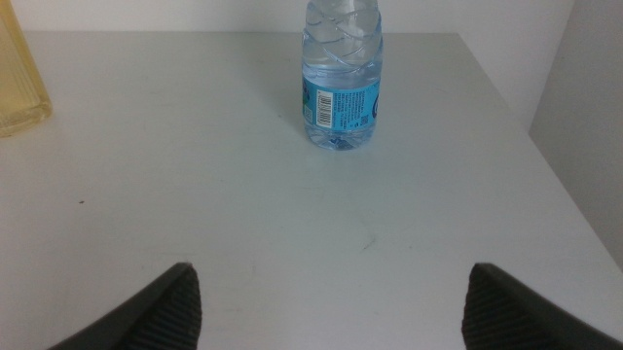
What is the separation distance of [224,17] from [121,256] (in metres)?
0.40

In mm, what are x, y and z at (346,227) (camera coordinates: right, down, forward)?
(24, 37, 299)

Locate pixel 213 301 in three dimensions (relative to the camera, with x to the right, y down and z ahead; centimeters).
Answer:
(-5.6, 7.3, 25.3)

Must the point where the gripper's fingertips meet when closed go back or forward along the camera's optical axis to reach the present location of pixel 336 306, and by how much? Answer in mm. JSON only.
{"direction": "forward", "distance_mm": 130}

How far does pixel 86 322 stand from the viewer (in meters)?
0.24

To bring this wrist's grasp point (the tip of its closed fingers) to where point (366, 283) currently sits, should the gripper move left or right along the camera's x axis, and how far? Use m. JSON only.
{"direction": "right", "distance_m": 0.026}

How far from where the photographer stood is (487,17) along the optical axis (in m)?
0.58

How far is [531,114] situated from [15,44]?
65.0 cm

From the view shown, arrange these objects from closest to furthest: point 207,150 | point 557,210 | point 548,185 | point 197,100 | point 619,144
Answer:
point 557,210, point 548,185, point 207,150, point 197,100, point 619,144

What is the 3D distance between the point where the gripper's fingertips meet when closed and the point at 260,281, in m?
0.15

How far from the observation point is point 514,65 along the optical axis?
0.61 meters

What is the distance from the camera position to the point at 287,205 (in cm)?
31.8

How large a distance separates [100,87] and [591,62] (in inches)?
22.06

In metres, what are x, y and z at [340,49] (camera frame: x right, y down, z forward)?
(0.021, -0.092, 0.324)

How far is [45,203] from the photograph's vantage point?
0.32 metres

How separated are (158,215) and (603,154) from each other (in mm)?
483

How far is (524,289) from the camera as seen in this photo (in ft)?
0.32

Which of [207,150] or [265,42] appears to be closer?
[207,150]

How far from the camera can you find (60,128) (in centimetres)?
40.4

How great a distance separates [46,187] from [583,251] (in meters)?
0.38

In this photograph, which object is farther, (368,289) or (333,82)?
(333,82)

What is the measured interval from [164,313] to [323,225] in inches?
8.35

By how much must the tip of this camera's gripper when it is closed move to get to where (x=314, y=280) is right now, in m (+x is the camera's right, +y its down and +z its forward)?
(-0.004, 0.032, 0.146)

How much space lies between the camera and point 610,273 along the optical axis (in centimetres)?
26.4

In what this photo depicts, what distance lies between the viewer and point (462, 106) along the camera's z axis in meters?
0.43

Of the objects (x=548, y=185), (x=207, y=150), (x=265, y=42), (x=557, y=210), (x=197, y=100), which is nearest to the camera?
(x=557, y=210)
